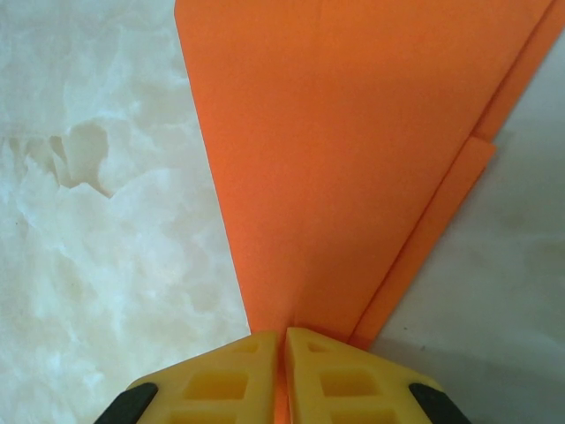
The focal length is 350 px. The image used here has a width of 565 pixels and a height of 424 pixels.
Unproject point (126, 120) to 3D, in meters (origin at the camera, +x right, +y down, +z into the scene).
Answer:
(-0.054, -0.033, 0.120)

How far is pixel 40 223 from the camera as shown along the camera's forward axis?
153 millimetres

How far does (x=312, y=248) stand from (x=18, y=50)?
16.2cm

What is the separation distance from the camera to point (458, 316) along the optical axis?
73mm

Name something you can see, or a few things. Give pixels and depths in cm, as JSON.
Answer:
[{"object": "wedge", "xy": [353, 149], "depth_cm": 7.8}]

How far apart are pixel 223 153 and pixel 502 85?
0.066 metres

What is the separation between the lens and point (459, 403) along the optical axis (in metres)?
0.074

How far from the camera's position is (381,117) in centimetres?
7.4

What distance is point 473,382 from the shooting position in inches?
2.84

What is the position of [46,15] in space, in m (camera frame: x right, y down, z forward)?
(-0.096, -0.081, 0.139)

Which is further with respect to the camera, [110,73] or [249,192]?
[110,73]

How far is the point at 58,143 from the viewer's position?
0.465 ft

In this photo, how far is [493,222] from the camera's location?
68 millimetres

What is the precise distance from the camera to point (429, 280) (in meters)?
0.075

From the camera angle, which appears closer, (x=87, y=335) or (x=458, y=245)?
(x=458, y=245)

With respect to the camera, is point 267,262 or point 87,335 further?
point 87,335

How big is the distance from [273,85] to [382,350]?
0.228 feet

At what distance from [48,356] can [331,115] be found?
16.9cm
